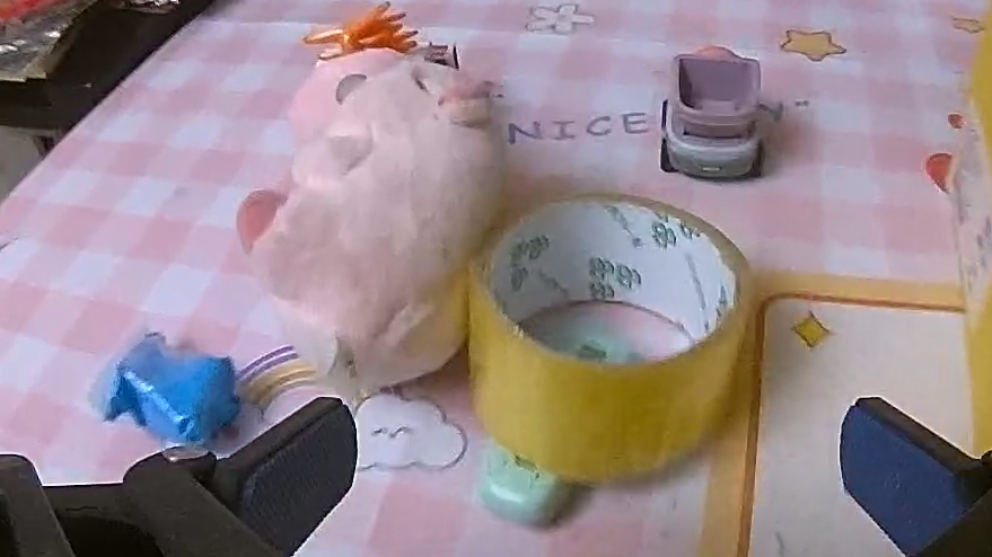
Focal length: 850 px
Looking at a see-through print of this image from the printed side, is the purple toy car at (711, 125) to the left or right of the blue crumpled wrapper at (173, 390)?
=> right
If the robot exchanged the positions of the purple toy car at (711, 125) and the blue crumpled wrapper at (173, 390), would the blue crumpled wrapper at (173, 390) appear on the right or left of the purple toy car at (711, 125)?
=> right
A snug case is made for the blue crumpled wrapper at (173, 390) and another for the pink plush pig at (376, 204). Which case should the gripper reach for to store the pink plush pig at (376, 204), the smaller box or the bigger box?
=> the bigger box
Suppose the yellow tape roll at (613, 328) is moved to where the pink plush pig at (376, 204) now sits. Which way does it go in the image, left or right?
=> left
